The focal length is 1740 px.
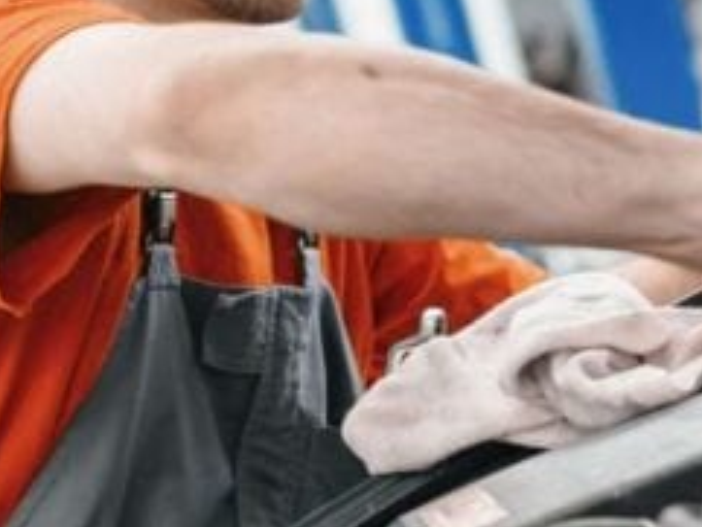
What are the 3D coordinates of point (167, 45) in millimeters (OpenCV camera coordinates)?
(-126, -150, 1185)

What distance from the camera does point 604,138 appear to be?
1.17m

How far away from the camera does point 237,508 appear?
4.68ft

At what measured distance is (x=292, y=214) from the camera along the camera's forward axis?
1.15m

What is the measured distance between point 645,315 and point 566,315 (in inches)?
2.2

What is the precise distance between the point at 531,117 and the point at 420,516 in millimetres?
273

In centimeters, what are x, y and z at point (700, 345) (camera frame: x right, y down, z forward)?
(25, 6, 132)

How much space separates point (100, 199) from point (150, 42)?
0.22 m

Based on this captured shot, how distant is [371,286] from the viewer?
196cm

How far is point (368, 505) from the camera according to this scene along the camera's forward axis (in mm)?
1290

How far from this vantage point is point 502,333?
1362 millimetres

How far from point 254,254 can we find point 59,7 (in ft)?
1.17

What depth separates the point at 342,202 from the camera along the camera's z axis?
1.13 metres

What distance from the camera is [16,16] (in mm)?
1381

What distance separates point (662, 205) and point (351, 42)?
0.23 meters

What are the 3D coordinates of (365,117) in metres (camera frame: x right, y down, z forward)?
(0.01, -0.09, 1.12)

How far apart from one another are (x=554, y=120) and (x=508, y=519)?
0.26 metres

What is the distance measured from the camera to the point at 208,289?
1.50 meters
